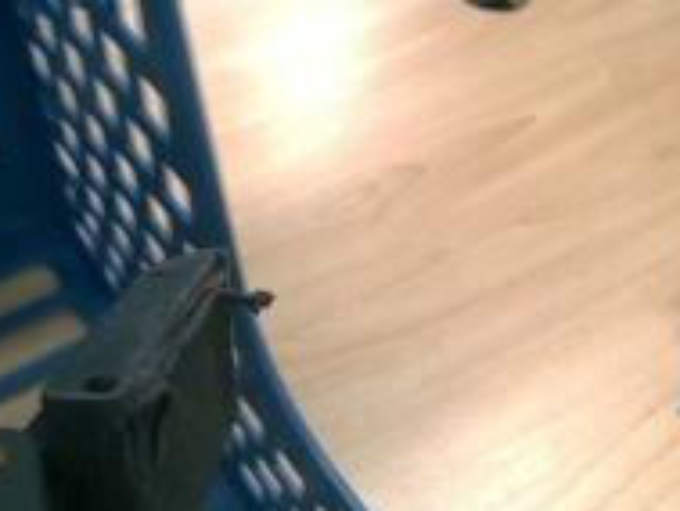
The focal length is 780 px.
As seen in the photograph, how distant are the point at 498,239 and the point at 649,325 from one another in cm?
7.1

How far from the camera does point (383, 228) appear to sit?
13.02 inches

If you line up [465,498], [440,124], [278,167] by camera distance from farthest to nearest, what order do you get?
[440,124], [278,167], [465,498]

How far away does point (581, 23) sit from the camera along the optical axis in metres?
0.452

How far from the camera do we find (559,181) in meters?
0.359

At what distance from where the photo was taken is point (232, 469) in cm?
23.8

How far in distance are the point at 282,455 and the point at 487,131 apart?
0.239 m

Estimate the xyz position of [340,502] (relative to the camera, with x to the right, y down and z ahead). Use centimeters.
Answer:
(0.0, 5.0, 15.8)

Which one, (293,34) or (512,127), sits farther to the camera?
(293,34)

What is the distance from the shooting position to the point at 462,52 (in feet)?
1.382

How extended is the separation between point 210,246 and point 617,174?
0.854ft

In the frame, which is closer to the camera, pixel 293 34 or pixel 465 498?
pixel 465 498

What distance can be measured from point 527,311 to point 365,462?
9.4 centimetres

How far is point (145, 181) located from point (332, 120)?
0.199 m

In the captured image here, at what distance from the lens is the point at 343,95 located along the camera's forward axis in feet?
1.275

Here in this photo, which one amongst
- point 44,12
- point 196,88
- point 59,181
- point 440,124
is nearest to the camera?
point 196,88

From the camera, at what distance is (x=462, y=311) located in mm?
305

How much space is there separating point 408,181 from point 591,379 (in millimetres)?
120

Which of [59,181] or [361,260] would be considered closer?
[59,181]

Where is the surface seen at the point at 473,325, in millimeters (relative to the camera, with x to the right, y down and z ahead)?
(52, 27, 301)

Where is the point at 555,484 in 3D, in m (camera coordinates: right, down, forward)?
(0.073, 0.077, 0.259)

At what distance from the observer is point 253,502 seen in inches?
9.07

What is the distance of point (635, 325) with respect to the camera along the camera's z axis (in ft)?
1.007
